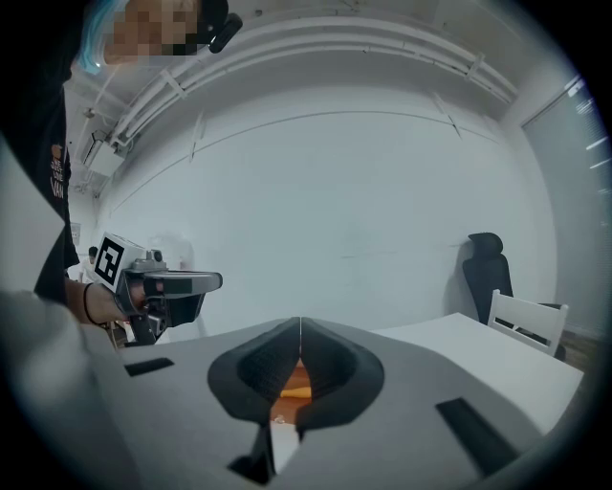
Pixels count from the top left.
In terms of distance to the camera, between the point at 205,143 and the point at 367,271 the larger belongs to the point at 205,143.
The depth of the point at 399,144 is 795 mm.
The photo places the point at 189,213 at a depth of 984 mm.
As the crow flies, the point at 399,144 to the point at 376,276 is 931 mm.
The point at 185,167 sits 1045 mm from the camera.
The point at 376,276 sits 763 mm from the camera.
Relative to the camera, the point at 405,321 sits at a depth of 715 mm.
Taking depth into account, the point at 185,167 and the point at 189,213 are 527 mm apart.
